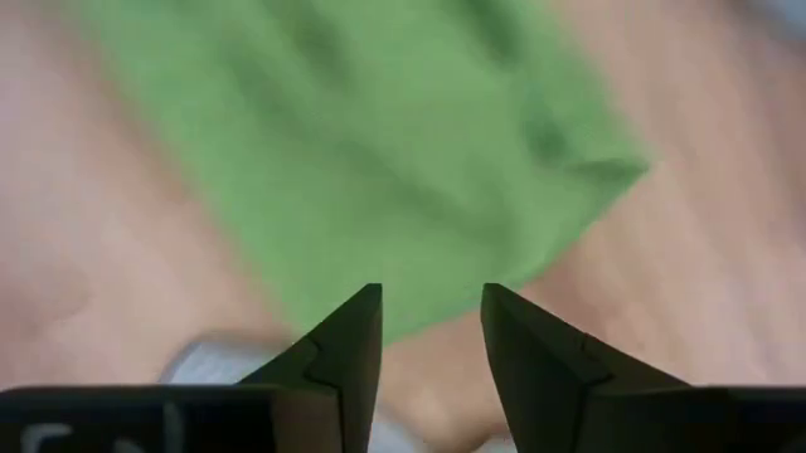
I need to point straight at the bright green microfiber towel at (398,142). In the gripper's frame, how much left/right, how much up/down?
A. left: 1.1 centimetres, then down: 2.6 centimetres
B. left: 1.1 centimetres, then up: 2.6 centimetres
B.
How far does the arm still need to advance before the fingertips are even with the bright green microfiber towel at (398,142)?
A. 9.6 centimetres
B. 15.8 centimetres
A.
